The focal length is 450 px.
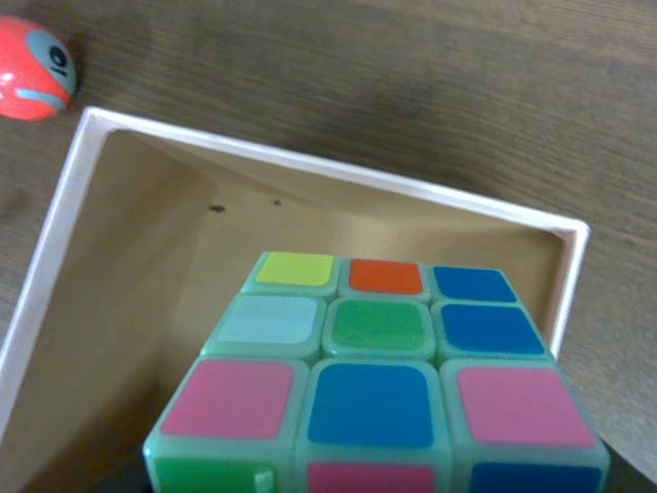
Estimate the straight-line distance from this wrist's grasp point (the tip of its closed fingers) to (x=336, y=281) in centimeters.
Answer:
2.7

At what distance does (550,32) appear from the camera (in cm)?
24.2

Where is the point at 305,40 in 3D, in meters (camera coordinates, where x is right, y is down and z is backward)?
(-0.014, -0.130, -0.281)

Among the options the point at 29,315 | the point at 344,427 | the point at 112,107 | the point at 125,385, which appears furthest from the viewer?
the point at 112,107

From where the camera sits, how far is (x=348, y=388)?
67 mm

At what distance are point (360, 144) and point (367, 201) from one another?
0.232 ft

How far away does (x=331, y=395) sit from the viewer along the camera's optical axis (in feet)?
0.22

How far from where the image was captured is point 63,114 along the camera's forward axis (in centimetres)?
31.9

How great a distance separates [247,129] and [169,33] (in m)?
0.10

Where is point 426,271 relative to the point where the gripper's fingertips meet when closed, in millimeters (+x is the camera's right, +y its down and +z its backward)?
(16, -29, -3)

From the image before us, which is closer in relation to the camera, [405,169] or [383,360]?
[383,360]

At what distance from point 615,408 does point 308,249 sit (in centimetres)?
17.8

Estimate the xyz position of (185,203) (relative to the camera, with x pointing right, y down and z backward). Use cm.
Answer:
(-7.9, -2.4, -25.3)

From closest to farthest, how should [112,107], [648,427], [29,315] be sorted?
[29,315]
[648,427]
[112,107]

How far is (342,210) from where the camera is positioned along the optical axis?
0.25 meters

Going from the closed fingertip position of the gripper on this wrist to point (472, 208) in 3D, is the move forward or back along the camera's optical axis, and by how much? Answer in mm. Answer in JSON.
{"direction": "forward", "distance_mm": 50}

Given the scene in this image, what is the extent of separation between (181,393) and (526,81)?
247 millimetres

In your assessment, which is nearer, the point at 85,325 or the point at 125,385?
the point at 85,325

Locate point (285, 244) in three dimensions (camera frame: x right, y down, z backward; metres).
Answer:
(-0.025, -0.001, -0.262)

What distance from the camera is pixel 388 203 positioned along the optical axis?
0.18 metres

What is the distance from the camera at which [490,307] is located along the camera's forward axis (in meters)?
0.09

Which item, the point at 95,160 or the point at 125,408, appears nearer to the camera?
the point at 95,160

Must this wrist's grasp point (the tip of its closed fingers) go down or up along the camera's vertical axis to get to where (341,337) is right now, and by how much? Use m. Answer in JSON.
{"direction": "up", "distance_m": 0.019}

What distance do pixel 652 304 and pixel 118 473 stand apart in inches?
9.52

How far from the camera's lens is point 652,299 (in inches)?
8.31

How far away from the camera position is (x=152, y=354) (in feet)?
0.85

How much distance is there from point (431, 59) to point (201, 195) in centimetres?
15.7
